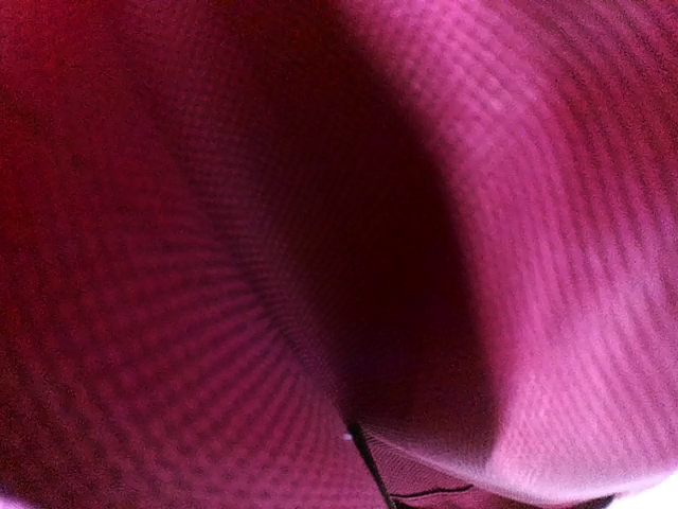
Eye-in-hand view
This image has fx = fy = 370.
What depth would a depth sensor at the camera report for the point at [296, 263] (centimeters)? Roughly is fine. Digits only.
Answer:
9
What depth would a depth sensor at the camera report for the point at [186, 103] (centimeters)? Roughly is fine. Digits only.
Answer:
8
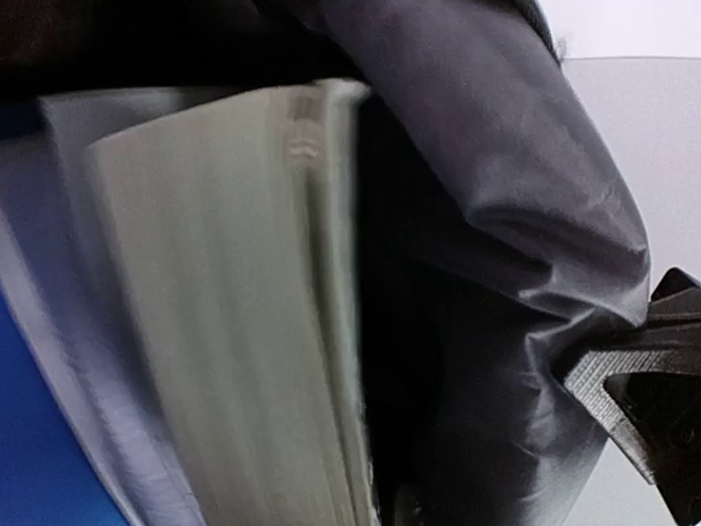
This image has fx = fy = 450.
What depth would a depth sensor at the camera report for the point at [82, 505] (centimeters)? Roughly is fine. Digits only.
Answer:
11
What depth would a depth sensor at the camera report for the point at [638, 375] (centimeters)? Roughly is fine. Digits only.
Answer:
12
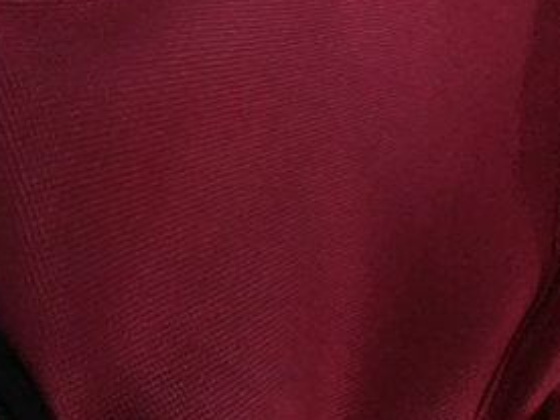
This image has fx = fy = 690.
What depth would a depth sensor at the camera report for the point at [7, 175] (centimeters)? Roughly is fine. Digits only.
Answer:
10
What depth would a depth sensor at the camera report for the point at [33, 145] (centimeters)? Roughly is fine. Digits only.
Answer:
11
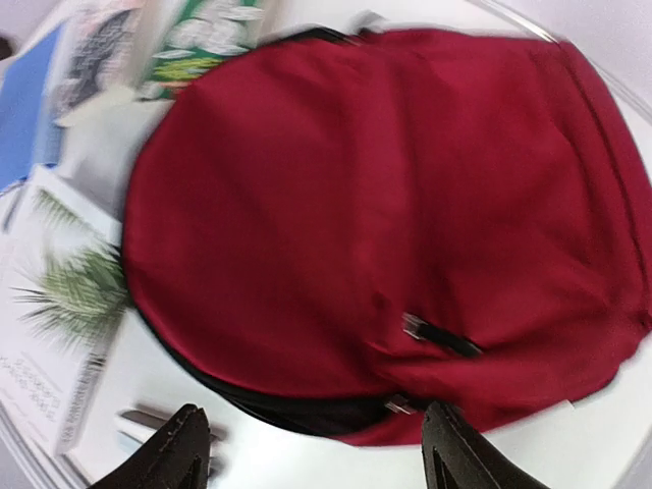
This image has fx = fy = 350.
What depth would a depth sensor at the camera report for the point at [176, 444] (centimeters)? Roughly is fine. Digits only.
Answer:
7
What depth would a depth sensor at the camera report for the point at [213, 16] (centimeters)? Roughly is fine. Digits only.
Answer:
32
